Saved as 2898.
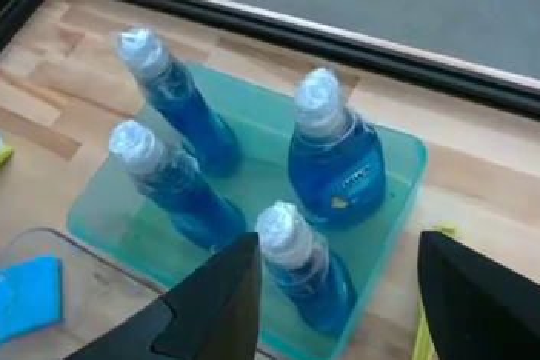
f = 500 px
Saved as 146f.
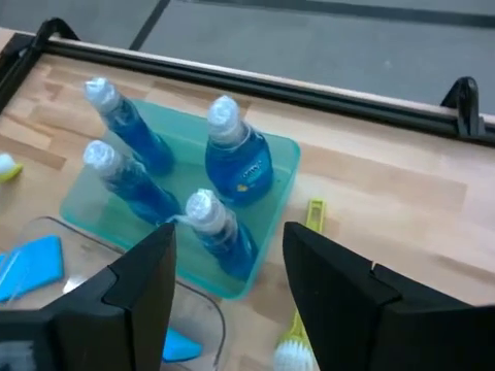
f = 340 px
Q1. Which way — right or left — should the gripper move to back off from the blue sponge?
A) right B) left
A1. A)

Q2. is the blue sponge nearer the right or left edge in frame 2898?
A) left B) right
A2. A)

